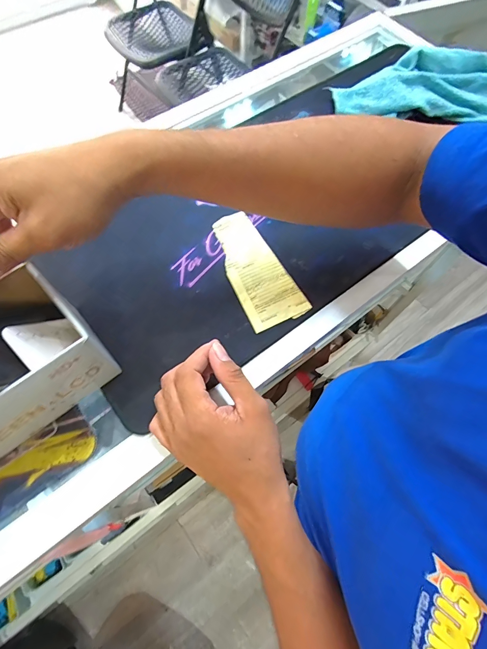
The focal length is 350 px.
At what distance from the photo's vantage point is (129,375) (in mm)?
352

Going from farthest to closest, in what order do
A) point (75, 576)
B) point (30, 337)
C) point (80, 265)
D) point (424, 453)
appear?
point (75, 576)
point (80, 265)
point (30, 337)
point (424, 453)

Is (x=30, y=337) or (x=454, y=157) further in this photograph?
(x=30, y=337)

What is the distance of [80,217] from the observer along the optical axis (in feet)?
0.77

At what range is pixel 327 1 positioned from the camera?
145.6cm

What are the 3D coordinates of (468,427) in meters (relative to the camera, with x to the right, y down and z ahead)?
(0.127, 0.058, 0.195)

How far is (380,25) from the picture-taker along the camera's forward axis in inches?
24.63

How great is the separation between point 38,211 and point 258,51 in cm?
237.9

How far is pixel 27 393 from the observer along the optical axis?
272 millimetres

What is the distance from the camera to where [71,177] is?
0.743 ft

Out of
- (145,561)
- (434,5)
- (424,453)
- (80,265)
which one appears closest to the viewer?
(424,453)

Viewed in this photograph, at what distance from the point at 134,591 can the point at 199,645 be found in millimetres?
261

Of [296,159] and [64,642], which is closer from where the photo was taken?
[296,159]

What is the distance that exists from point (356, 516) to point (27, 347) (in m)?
0.28

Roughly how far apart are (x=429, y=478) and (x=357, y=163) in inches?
8.83

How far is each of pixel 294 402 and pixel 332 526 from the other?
832 mm

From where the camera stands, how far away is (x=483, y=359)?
21.1cm

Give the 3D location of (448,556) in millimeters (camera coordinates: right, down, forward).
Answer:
(102, 116, 173)

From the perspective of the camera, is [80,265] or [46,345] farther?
[80,265]

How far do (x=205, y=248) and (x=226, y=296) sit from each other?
7.1cm

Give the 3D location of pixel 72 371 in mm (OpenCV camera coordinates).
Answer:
(-144, 39, 291)

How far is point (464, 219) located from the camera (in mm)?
244

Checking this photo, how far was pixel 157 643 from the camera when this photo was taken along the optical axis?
1.08 metres
